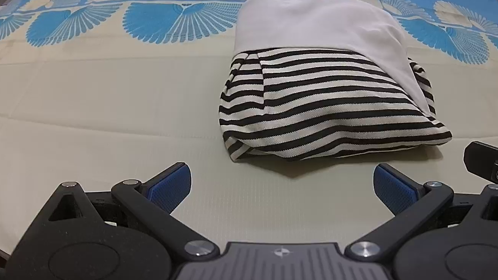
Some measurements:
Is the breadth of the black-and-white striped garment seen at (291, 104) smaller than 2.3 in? no
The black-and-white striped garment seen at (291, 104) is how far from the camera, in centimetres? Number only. 29.6
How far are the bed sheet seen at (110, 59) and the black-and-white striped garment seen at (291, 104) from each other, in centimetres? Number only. 33.9
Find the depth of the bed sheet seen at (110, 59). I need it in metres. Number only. 0.418
